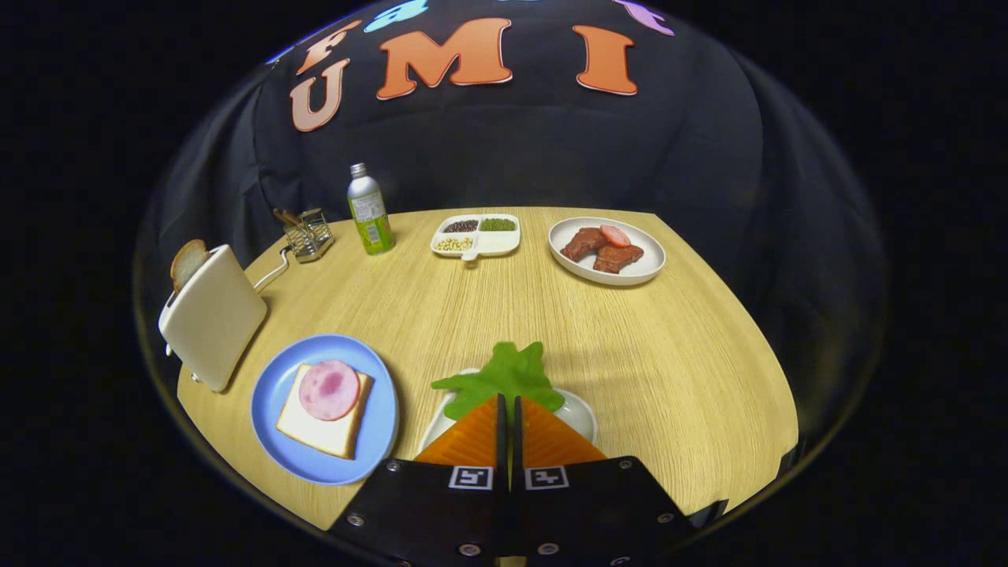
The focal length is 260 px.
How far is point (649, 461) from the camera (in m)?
0.158
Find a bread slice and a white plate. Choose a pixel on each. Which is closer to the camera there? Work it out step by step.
Bread slice: pixel (327, 435), depth ≈ 15.5 cm
White plate: pixel (494, 242), depth ≈ 44.2 cm
Compare the depths: 15.5 < 44.2
Closer to the camera: bread slice
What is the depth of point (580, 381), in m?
0.241
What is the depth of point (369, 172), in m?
0.607
